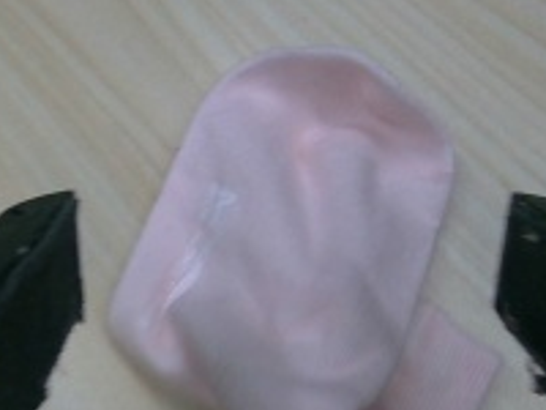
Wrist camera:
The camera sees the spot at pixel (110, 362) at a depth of 15.3 cm.
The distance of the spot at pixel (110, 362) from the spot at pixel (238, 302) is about 4.1 cm.
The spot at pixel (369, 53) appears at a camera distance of 19.0 cm.
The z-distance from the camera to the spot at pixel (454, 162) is 17.6 cm.
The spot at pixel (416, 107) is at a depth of 16.5 cm.
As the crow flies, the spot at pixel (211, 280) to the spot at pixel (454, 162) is 8.0 cm.
